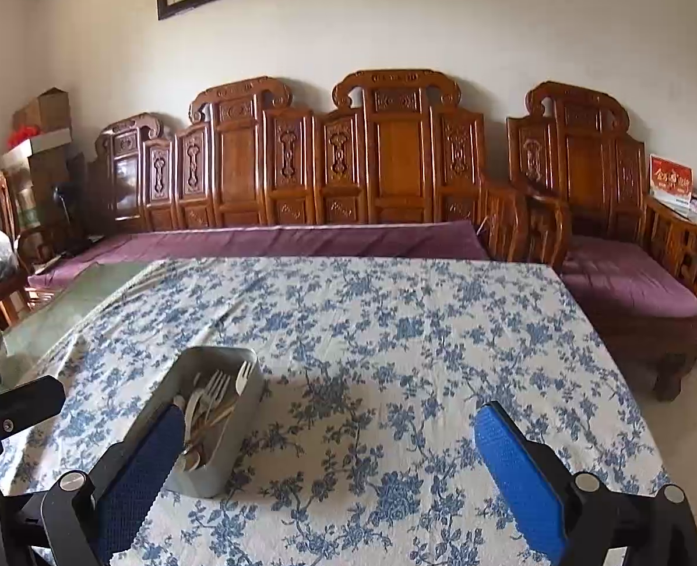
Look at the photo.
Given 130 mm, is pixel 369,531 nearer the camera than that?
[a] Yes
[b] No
[b] No
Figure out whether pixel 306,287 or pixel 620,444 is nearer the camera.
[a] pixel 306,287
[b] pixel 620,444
[b] pixel 620,444
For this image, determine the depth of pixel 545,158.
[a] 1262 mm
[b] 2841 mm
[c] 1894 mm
[a] 1262 mm
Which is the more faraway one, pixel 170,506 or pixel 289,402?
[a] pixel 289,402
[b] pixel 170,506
[a] pixel 289,402
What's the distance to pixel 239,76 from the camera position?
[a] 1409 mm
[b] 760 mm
[a] 1409 mm
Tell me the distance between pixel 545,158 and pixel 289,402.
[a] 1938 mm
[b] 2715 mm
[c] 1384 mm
[c] 1384 mm
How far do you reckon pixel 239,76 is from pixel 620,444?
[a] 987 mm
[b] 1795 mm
[b] 1795 mm
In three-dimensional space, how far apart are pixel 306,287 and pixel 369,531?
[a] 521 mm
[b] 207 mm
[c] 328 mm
[a] 521 mm
